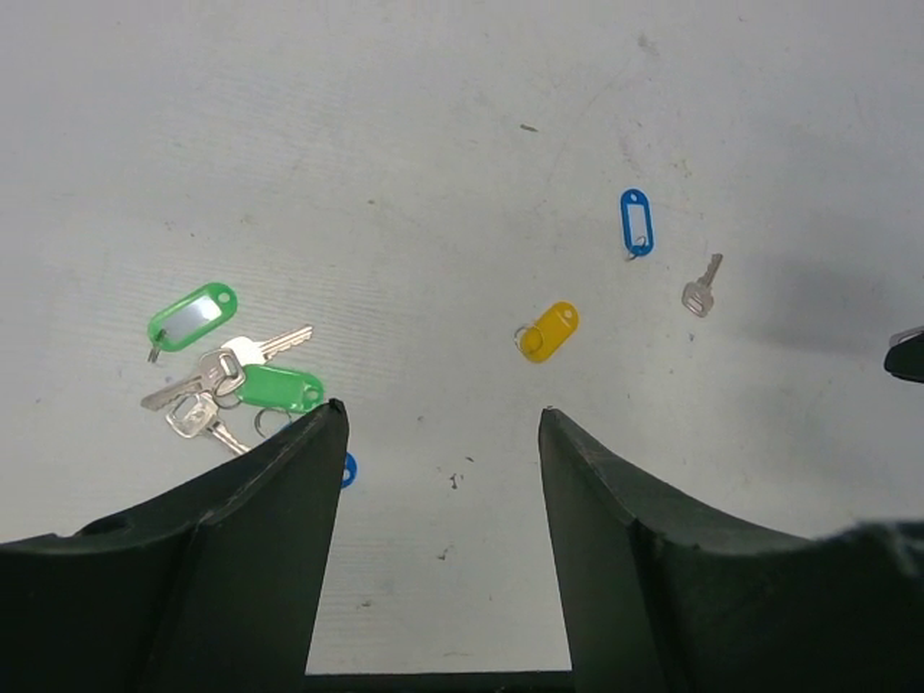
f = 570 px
In the image, the sideways direction away from the green tag at x=270, y=386 for the gripper is right.
Side of the yellow-orange tag at x=540, y=340 the gripper is on (as seen in the image): left
For the green tag at x=270, y=386 to get to the small key at x=698, y=299, it must be dragged across the image to the right.
